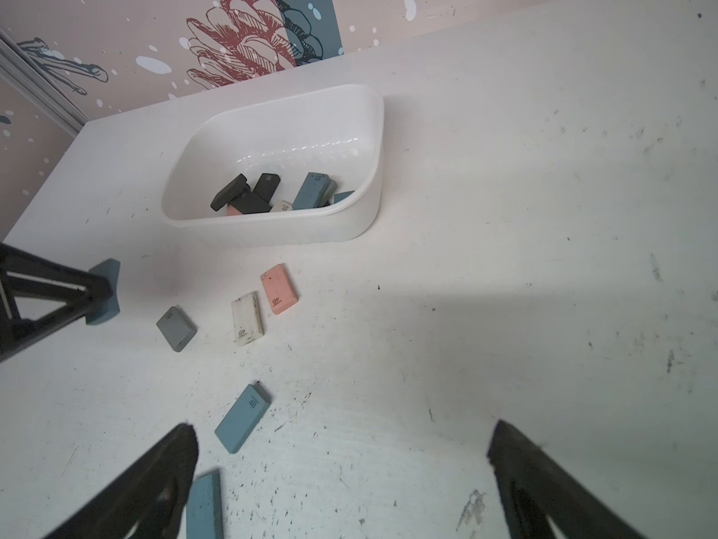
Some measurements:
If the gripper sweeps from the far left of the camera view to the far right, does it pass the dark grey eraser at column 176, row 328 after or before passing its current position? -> Before.
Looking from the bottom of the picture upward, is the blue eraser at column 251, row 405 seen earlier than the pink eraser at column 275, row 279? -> Yes.
